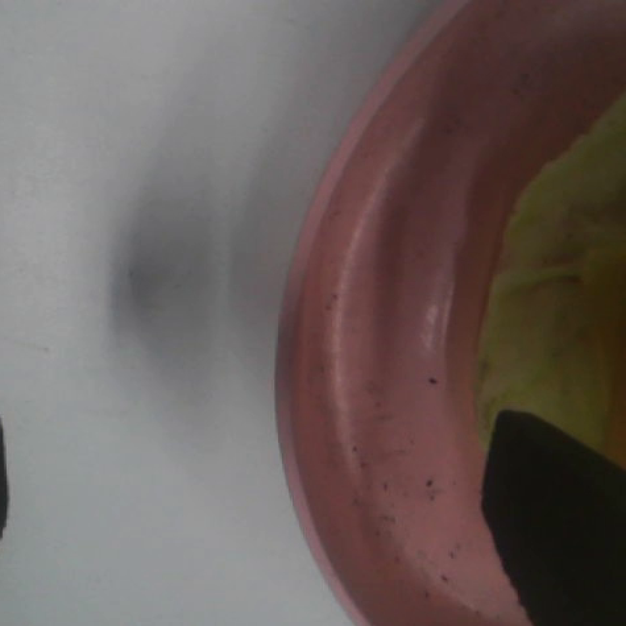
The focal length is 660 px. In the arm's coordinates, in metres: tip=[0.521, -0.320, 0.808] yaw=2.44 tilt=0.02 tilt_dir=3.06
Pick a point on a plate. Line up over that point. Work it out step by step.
Plate: at (378, 394)
Going straight down, the gripper lands at: (239, 341)
Offset right in the picture: about 0.033 m
Offset up in the picture: about -0.008 m
Picture right, in the arm's axes = (cos(yaw), sin(yaw)) = (cos(2.44), sin(2.44)) = (-0.764, 0.645)
Picture up, in the arm's axes = (-sin(yaw), cos(yaw)) = (-0.645, -0.764)
Move = offset right * picture right + offset up * picture up = 0.033 * (-0.764, 0.645) + (-0.008) * (-0.645, -0.764) = (-0.020, 0.027) m
Target = tip + move = (0.521, -0.320) + (-0.020, 0.027) = (0.501, -0.293) m
Distance to move = sqrt((-0.020)^2 + 0.027^2) = 0.034 m
Lined up to begin with (within 0.02 m)? 0.034 >= 0.02, so no
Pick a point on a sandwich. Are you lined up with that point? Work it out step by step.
Sandwich: at (576, 264)
Going straight down, the gripper lands at: (239, 341)
Offset right in the picture: about 0.073 m
Offset up in the picture: about 0.026 m
Picture right, in the arm's axes = (cos(yaw), sin(yaw)) = (cos(2.44), sin(2.44)) = (-0.764, 0.645)
Picture up, in the arm's axes = (-sin(yaw), cos(yaw)) = (-0.645, -0.764)
Move = offset right * picture right + offset up * picture up = 0.073 * (-0.764, 0.645) + 0.026 * (-0.645, -0.764) = (-0.073, 0.027) m
Target = tip + move = (0.521, -0.320) + (-0.073, 0.027) = (0.448, -0.293) m
Distance to move = sqrt((-0.073)^2 + 0.027^2) = 0.078 m
Lined up (within 0.02 m)? 0.078 >= 0.02, so no
